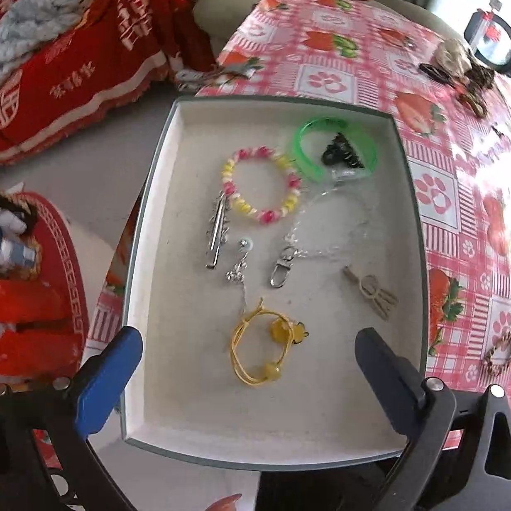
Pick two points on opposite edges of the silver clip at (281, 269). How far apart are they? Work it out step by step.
Physical size ≈ 3.4 cm
Edges: (273, 287), (292, 245)
Size in pixels = √((292 − 273)² + (287 − 245)²) = 46 px
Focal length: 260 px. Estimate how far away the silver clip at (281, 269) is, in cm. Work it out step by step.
Distance from the camera = focal length × physical size / size in pixels = 260 × 3.4 / 46 = 19.2 cm
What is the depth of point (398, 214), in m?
0.189
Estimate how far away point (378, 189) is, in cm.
20.0
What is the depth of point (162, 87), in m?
0.930
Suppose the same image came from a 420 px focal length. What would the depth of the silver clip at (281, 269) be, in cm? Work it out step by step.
Distance from the camera = focal length × physical size / size in pixels = 420 × 3.4 / 46 = 31.0 cm
